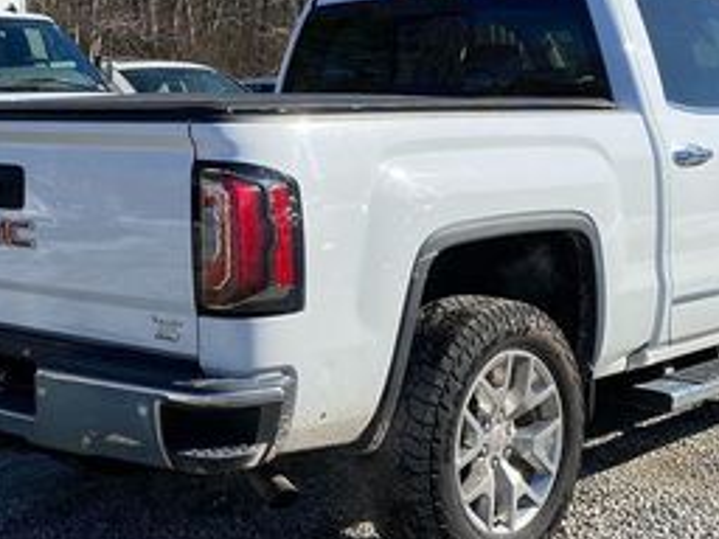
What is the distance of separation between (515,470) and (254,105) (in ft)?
4.85

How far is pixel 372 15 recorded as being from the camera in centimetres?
551

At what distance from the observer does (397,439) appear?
12.6 ft

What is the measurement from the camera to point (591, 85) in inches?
189

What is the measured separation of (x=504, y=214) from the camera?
158 inches

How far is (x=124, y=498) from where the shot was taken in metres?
4.95

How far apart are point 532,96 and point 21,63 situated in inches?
247

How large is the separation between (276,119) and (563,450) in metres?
1.55

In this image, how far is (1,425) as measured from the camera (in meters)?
3.81

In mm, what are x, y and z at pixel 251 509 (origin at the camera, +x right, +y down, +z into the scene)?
(-388, 855, 4847)

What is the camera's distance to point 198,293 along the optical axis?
342cm

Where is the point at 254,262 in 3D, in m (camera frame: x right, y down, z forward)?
(-0.26, -0.02, 3.36)

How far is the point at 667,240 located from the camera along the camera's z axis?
186 inches

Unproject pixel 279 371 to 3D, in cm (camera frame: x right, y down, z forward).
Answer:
(-20, 26, 342)

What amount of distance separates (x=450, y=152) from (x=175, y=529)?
172 cm

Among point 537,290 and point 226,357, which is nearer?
point 226,357

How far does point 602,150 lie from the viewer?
14.5 ft

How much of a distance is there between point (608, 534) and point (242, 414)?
1.72 meters

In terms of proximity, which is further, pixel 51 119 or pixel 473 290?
pixel 473 290

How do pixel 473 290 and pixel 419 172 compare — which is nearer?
pixel 419 172

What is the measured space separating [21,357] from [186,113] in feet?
3.25
